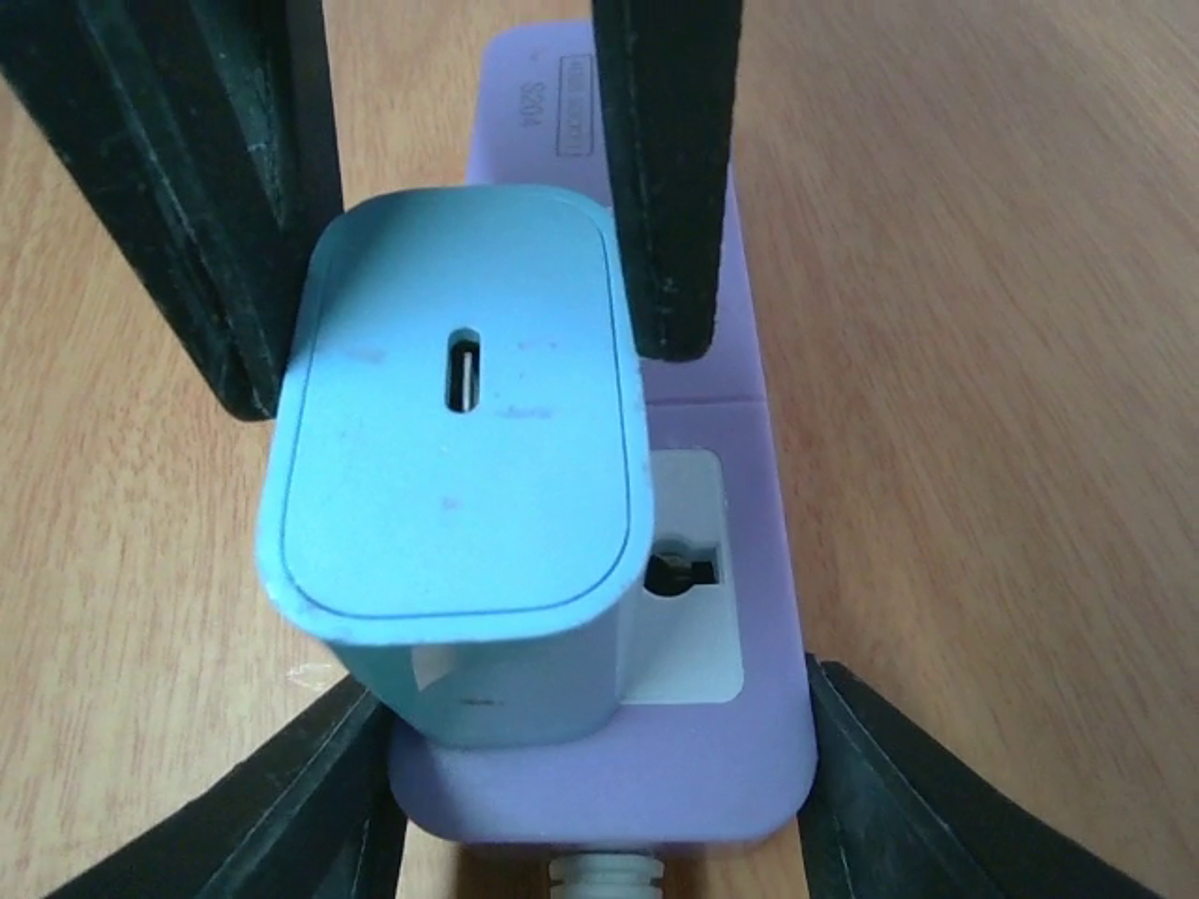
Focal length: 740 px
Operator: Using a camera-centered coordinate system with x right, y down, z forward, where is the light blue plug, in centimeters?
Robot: (-0.9, 0.5, 5.0)
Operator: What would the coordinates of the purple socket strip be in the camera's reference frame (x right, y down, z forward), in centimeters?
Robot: (1.3, 3.5, 7.9)
